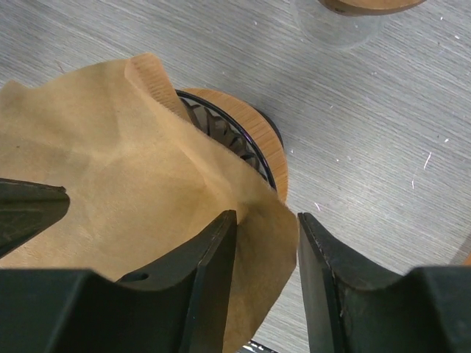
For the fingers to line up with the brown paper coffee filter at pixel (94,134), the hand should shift 6.5 cm to the left.
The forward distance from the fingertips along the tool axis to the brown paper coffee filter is 1.0 cm.
